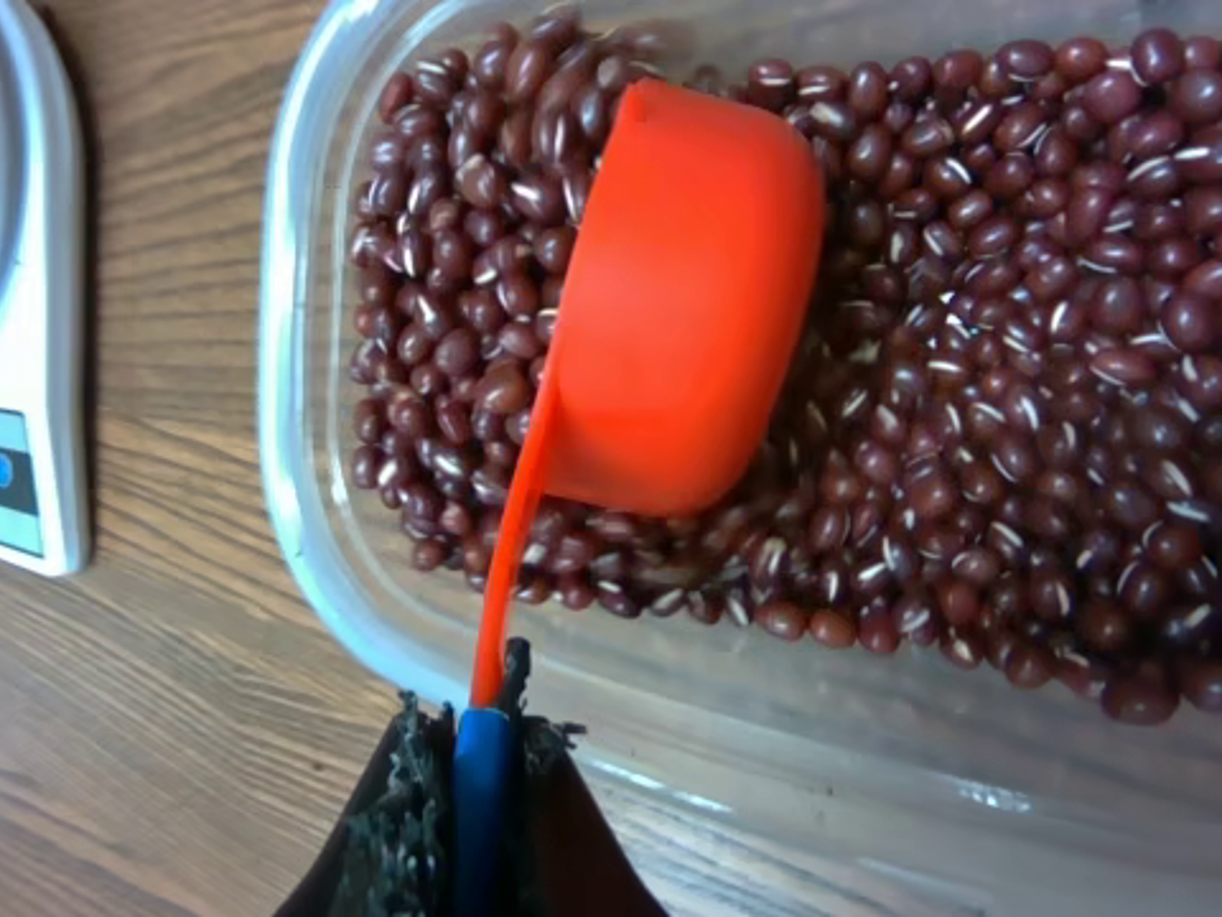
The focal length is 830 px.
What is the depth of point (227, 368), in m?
0.263
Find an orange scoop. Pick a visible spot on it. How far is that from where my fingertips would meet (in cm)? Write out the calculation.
Where the fingertips would meet: pixel (495, 759), depth ≈ 9.5 cm
Orange scoop: pixel (698, 238), depth ≈ 9.7 cm
Forward = object depth − fingertip depth = 9.7 − 9.5 = 0.2 cm
Right of the fingertips ≈ 2.4 cm
Down from the fingertips ≈ -6.0 cm
Total distance = √(forward² + right² + down²) = √(0.2² + 2.4² + (-6.0)²) = 6.5 cm
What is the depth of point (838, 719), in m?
0.162
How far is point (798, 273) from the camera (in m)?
0.099
